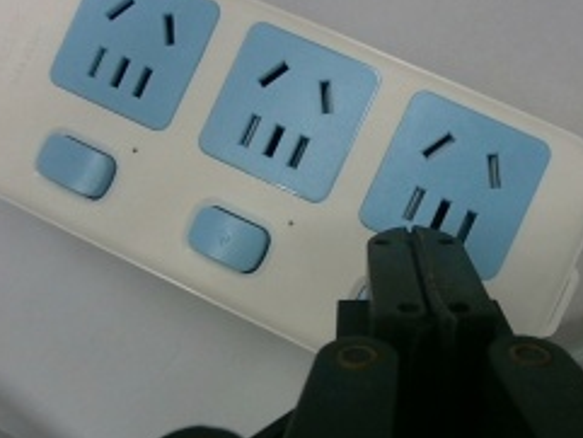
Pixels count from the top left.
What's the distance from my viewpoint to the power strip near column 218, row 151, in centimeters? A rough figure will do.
Its depth is about 13 centimeters.
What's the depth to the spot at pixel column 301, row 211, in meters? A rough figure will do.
Its depth is about 0.12 meters.
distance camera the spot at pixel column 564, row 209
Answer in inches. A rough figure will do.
It's about 4 inches away.
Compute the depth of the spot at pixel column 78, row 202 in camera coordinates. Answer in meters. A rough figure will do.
Roughly 0.13 meters.
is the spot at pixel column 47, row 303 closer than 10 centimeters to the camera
no
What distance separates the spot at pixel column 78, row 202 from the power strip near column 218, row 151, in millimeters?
About 37 millimeters, straight-line.
